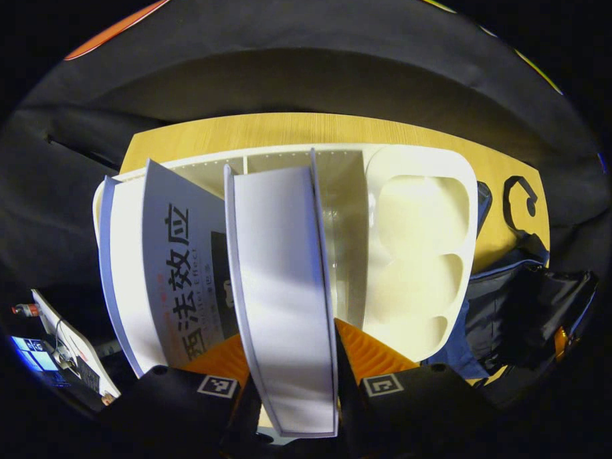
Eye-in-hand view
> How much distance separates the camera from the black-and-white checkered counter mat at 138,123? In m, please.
The camera can't see the black-and-white checkered counter mat from here.
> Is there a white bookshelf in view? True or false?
True
